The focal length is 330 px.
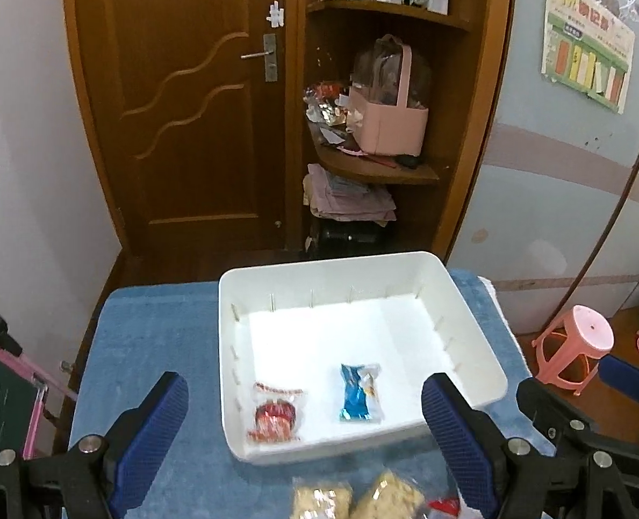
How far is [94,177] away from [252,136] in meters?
0.73

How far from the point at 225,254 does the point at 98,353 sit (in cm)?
121.2

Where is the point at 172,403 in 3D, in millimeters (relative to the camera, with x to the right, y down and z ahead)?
(-47, 45, 91)

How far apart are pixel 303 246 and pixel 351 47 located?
95.9 centimetres

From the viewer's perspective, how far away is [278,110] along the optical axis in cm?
119.8

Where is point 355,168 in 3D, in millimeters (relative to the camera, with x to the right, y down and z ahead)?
(92, -231, 812)

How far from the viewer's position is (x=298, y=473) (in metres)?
0.31

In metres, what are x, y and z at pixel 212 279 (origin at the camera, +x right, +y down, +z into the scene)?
(-0.496, 0.089, 1.471)

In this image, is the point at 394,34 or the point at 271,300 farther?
the point at 394,34

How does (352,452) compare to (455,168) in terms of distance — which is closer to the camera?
(352,452)

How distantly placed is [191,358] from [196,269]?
1172 mm

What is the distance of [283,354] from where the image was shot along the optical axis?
0.44 meters

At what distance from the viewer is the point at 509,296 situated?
43.15 inches

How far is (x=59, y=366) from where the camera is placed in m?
0.87

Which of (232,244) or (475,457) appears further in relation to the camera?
(232,244)

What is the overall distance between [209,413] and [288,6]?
121.9 centimetres

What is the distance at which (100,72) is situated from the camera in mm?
939

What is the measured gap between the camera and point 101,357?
0.40 m

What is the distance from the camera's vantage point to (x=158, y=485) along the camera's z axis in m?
0.28

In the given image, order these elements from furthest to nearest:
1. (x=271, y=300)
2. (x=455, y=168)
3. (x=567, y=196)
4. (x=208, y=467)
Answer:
(x=567, y=196) > (x=455, y=168) > (x=271, y=300) > (x=208, y=467)

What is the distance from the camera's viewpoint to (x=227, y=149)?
128.1 cm

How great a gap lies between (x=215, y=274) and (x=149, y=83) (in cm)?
91.6

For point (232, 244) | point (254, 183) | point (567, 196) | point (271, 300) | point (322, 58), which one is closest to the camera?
point (271, 300)
